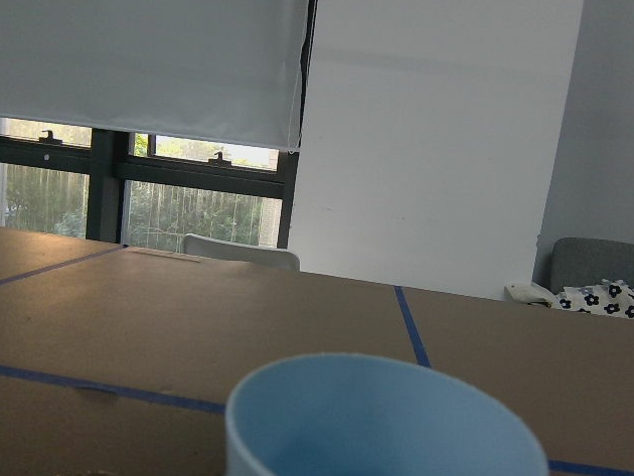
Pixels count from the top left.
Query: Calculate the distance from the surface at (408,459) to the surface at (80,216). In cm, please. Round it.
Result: 233
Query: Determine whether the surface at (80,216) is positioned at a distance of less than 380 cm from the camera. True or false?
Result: True
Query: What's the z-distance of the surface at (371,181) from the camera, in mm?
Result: 1716
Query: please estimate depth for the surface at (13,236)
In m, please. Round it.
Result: 0.63
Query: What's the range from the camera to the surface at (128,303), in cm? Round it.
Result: 43
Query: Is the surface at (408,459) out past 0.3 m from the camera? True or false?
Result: False
